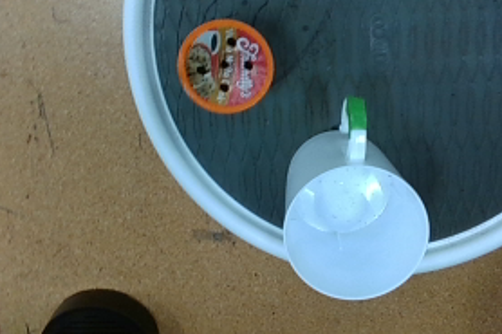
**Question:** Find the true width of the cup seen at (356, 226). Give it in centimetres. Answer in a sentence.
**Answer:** The width of the cup seen at (356, 226) is 6.8 cm.

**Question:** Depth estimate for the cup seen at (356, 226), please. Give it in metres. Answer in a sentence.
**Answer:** The camera is separated from the cup seen at (356, 226) by 0.349 m.

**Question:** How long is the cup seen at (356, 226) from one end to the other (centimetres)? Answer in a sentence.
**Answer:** At full length, the cup seen at (356, 226) measures close to 9.9 cm.

